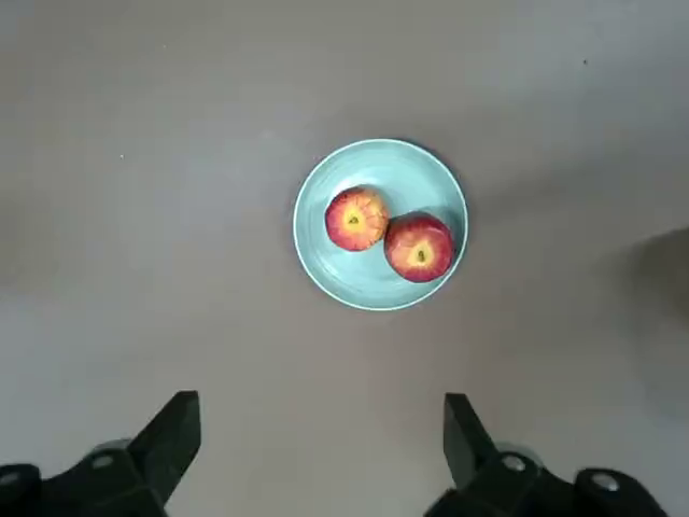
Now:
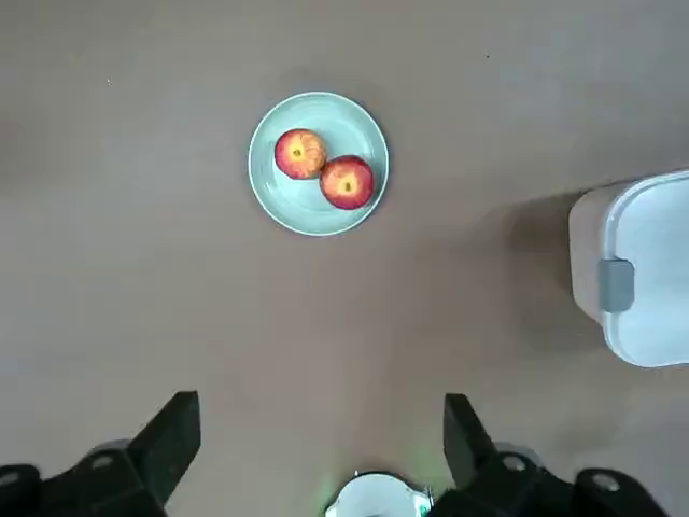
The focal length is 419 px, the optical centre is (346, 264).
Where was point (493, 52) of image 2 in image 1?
[598, 59]
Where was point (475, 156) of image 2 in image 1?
[578, 195]
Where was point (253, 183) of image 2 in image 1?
[301, 255]
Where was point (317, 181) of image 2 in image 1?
[380, 249]
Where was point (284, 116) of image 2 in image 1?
[333, 172]
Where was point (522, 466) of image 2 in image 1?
on the gripper
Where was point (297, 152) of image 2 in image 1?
[354, 220]
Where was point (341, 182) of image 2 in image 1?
[413, 252]
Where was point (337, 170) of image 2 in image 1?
[406, 239]
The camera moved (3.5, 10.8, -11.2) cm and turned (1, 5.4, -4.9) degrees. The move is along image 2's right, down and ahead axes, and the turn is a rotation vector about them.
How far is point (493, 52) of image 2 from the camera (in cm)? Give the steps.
Same point in image 1: (598, 59)
Lens distortion: small
With the camera's turn undone = (598, 59) rotated by (-1, -5.4, 4.9) degrees = (560, 97)
Parallax in x = 560 − 493 = 67 px
Pixels from centre = 560 − 346 = 214 px
Depth = (focal length × move right − pixels from centre × move ahead) ÷ parallax = (419 × 3.5 − 214 × (-11.2)) ÷ 67 = (1466.5 − (-2396.8)) ÷ 67 = 3863.3 ÷ 67 = 57.7 cm
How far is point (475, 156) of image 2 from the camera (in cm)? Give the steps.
Same point in image 1: (578, 195)
Lens distortion: small
With the camera's turn undone = (578, 195) rotated by (-1, -5.4, 4.9) degrees = (533, 223)
Parallax in y = 223 − 156 = 67 px
Pixels from centre = 223 − 264 = -41 px
Depth = (focal length × move down − pixels from centre × move ahead) ÷ parallax = (419 × 10.8 − (-41) × (-11.2)) ÷ 67 = (4525.2 − 459.2) ÷ 67 = 4066 ÷ 67 = 60.7 cm
